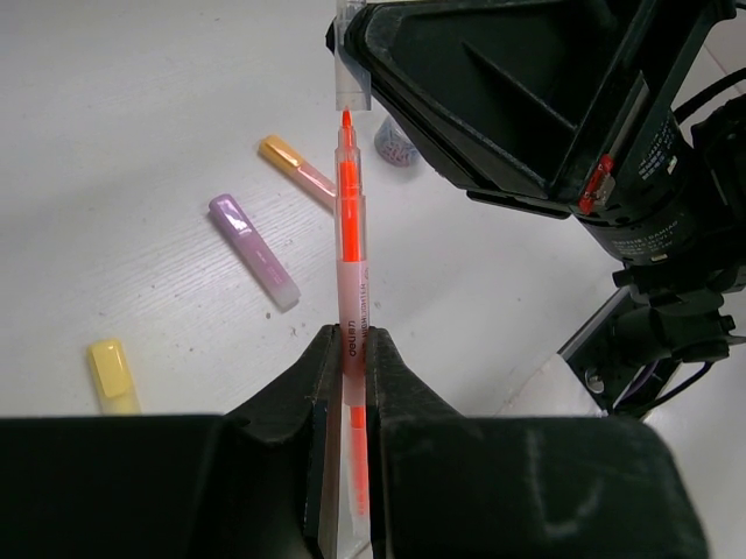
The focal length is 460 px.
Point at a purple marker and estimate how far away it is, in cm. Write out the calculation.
Location: (226, 212)
Endpoints: (215, 198), (292, 305)
Apparent size = √((292 - 215)² + (305 - 198)²) = 132 px
True size ≈ 12.0 cm
Distance from the camera = focal length × true size / apparent size = 460 × 12.0 / 132 = 41.8 cm
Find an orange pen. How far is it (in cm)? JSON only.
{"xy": [351, 200], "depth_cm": 12.6}
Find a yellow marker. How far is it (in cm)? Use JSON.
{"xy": [112, 379], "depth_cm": 33.6}
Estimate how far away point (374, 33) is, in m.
0.116
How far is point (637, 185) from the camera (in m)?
0.186
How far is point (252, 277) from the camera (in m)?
0.415
